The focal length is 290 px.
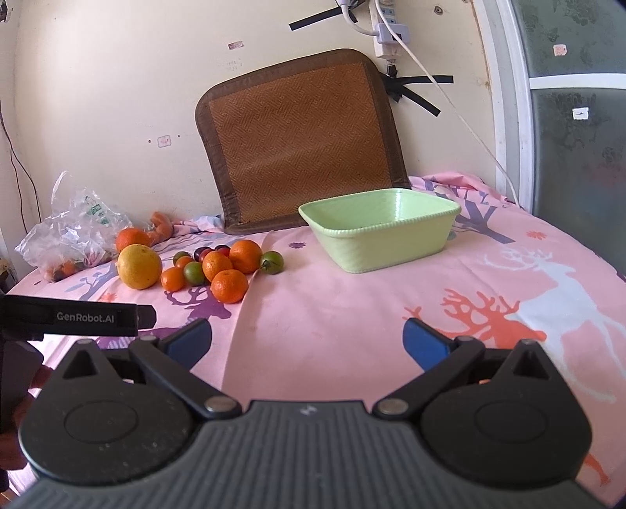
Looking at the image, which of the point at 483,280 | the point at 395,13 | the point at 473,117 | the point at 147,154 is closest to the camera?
the point at 483,280

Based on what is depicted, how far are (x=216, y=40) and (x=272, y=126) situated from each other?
243 millimetres

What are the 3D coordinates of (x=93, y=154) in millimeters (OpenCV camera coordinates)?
(-542, -248, 569)

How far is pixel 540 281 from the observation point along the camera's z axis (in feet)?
0.727

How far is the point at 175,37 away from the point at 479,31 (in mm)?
699

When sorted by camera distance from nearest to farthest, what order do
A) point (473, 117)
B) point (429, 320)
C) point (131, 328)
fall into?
point (131, 328), point (429, 320), point (473, 117)

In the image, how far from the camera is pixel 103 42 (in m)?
0.454

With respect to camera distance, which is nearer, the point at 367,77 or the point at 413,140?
the point at 367,77

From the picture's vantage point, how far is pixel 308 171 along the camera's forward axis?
0.570 meters

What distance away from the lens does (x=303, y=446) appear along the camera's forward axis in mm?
43

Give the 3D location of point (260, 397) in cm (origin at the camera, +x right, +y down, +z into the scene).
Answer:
(-3.0, 9.7, 17.4)

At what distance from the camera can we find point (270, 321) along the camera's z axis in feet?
0.829

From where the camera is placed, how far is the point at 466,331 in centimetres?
19.5

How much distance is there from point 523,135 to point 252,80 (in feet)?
1.857

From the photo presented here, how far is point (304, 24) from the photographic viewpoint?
0.469 metres

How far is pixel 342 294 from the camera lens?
0.275 m

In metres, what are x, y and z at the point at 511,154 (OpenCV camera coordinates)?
(0.463, -0.218, 0.509)

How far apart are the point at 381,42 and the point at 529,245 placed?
16.90 inches

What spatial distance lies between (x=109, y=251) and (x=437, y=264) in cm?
59.3

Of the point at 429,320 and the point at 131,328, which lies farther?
the point at 429,320

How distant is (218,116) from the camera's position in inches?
21.07

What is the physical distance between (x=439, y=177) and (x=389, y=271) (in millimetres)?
369

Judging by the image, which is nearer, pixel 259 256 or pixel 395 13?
pixel 259 256
